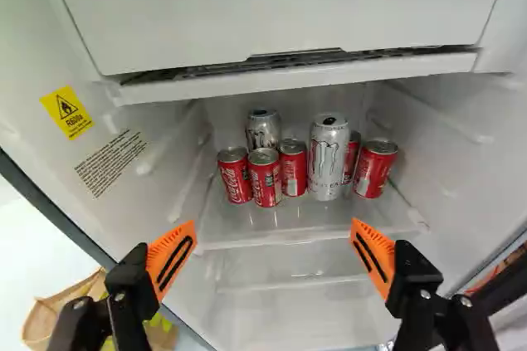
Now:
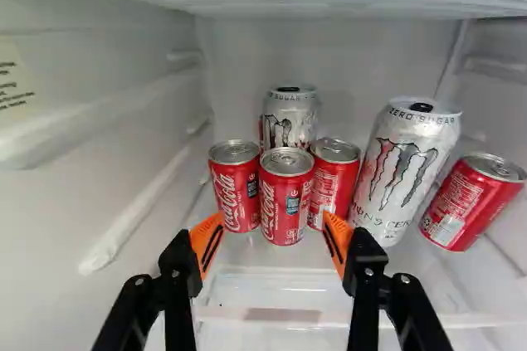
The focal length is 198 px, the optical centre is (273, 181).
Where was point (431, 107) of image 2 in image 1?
[334, 120]
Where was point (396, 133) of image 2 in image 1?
[317, 136]
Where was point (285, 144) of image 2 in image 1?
[262, 146]
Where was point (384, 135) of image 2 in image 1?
[313, 137]
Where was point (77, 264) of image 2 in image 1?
[167, 217]
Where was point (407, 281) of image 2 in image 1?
on the gripper
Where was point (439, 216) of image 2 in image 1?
[357, 178]
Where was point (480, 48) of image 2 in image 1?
hidden
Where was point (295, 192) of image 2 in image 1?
[270, 173]
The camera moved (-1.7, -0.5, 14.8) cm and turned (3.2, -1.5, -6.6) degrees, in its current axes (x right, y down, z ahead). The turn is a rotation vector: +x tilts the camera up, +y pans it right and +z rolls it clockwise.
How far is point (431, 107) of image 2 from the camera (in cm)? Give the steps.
Match in image 1: (334, 120)
Lens distortion: small
Without the rotation = (334, 120) rotated by (-3.2, 1.5, 6.6) degrees = (345, 139)
Shift in x = 345 - 431 = -86 px
Pixels from centre = 345 - 273 = 72 px
Depth = (focal length × move right - pixels from centre × move ahead) / shift = (198 × (-1.7) - 72 × 14.8) / (-86) = (-336.6 - 1065.6) / (-86) = -1402.2 / (-86) = 16.3 cm
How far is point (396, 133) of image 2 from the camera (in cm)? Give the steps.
Match in image 1: (317, 136)
Lens distortion: small
Without the rotation = (317, 136) rotated by (-3.2, 1.5, 6.6) degrees = (326, 153)
Shift in x = 326 - 396 = -70 px
Pixels from centre = 326 - 273 = 53 px
Depth = (focal length × move right - pixels from centre × move ahead) / shift = (198 × (-1.7) - 53 × 14.8) / (-70) = (-336.6 - 784.4) / (-70) = -1121 / (-70) = 16.0 cm
